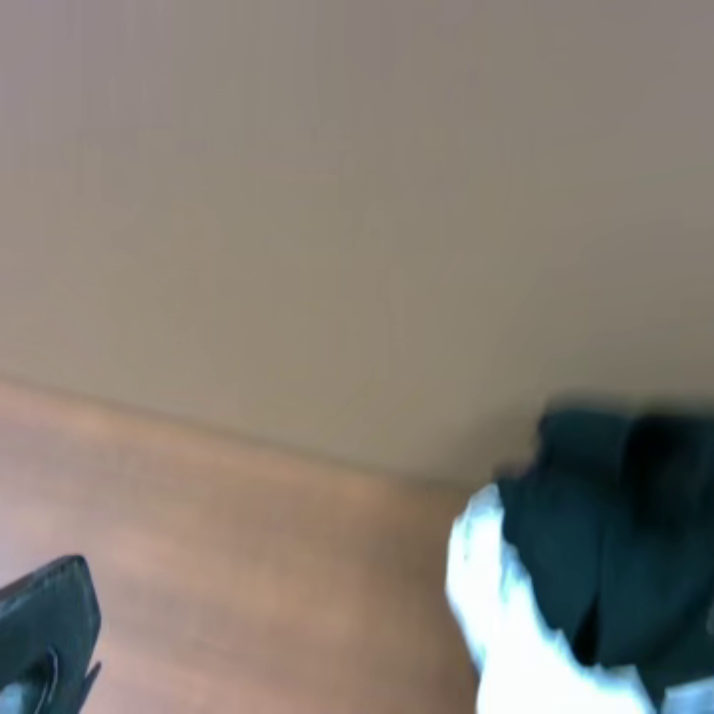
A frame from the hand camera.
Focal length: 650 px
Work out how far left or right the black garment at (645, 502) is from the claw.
right by 0.147 meters
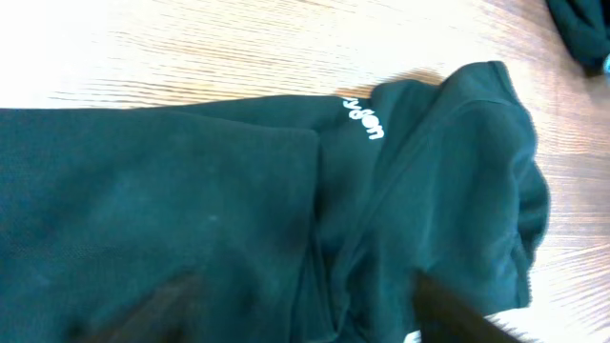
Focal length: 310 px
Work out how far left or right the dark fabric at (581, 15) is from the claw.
right by 0.308 meters
